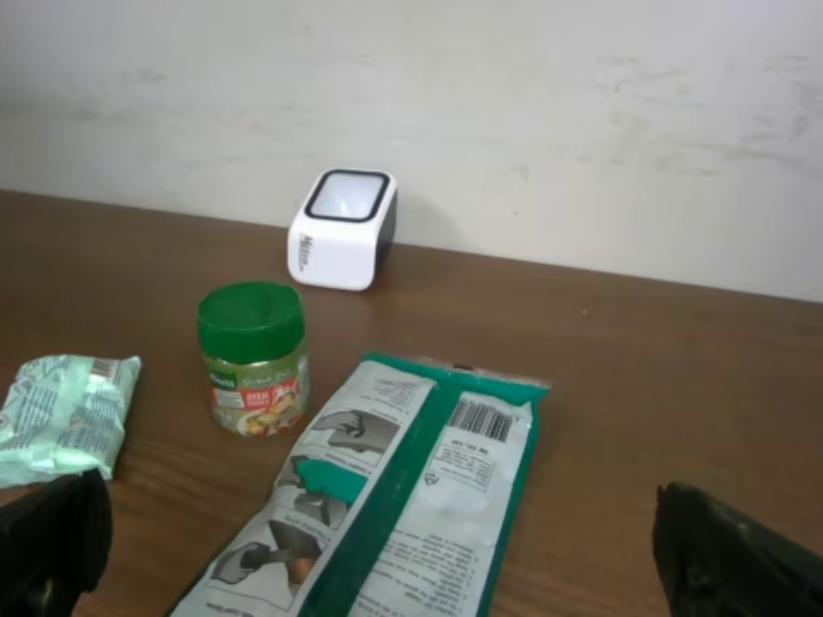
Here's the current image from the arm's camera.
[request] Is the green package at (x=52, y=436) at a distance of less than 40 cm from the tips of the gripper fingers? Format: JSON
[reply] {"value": true}
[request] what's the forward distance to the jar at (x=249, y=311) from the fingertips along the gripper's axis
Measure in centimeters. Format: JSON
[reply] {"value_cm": 23.6}
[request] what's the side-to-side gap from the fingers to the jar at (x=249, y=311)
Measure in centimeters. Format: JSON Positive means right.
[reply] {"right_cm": -7.5}
